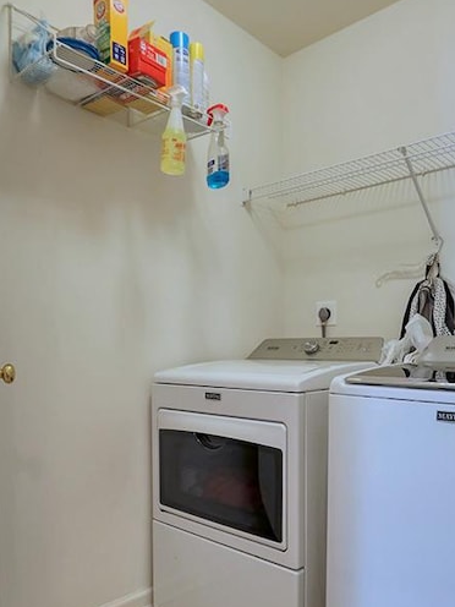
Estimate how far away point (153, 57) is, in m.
1.53
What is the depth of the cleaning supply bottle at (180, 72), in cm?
161.0
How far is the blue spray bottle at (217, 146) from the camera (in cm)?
175.1
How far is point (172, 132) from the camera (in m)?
1.51
